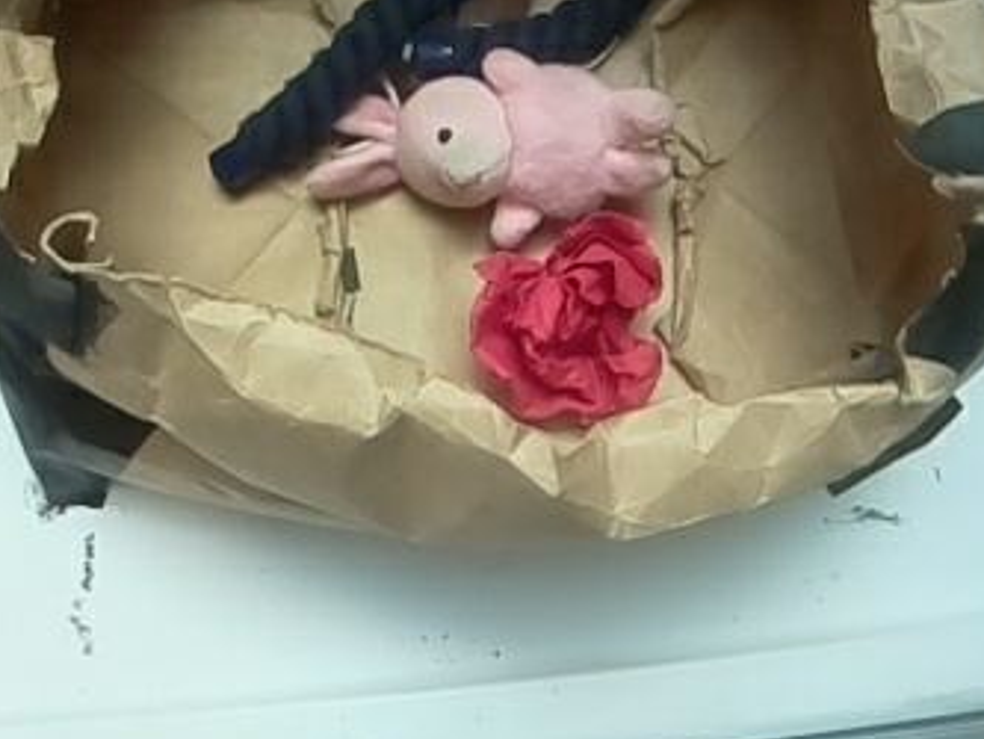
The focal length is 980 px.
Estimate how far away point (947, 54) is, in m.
0.193
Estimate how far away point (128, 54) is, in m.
0.289
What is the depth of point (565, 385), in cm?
26.2
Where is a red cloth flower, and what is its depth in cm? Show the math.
Location: (551, 323)
Edge pixels: (476, 360), (657, 296)
Apparent span = √((657 - 476)² + (360 - 296)²) = 192 px
True span ≈ 5.0 cm
Distance from the camera = focal length × true span / apparent span = 980 × 5.0 / 192 = 25.5 cm
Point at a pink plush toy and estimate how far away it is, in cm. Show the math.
Location: (545, 140)
Edge pixels: (357, 106), (650, 188)
Apparent span = √((650 - 357)² + (188 - 106)²) = 304 px
True span ≈ 8.7 cm
Distance from the camera = focal length × true span / apparent span = 980 × 8.7 / 304 = 28.0 cm
